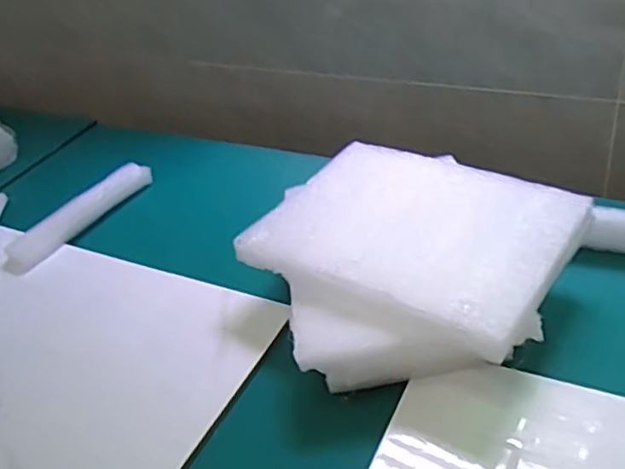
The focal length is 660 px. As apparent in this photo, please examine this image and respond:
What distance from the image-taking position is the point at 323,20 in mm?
881

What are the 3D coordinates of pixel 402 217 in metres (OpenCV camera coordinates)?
(0.077, -0.014, 0.564)

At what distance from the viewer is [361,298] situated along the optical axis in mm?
489

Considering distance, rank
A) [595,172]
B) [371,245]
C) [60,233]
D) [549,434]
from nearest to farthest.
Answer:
[549,434] < [371,245] < [60,233] < [595,172]

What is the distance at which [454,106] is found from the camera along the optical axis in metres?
0.88

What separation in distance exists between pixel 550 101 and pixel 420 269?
41.9 centimetres

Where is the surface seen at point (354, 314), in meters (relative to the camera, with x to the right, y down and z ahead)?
(0.031, 0.059, 0.488)

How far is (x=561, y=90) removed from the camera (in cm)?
80.7

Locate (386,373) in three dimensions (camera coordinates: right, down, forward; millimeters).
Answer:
(57, 106, 502)

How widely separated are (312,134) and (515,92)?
0.35m

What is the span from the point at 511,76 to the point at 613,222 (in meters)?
0.31

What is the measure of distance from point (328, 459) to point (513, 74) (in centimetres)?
55.1

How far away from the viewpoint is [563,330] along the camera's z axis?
55.9 cm

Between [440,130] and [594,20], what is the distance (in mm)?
245

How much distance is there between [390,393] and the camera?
0.52m

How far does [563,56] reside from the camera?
784 mm

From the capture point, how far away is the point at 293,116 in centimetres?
105.7

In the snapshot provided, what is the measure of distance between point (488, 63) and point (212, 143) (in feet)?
1.66

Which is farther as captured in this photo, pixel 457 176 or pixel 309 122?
pixel 309 122

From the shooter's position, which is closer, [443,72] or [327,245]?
[327,245]

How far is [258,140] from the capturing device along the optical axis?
1.12m

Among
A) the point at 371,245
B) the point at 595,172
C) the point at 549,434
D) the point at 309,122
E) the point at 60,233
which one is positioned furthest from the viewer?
the point at 309,122

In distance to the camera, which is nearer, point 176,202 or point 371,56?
point 371,56
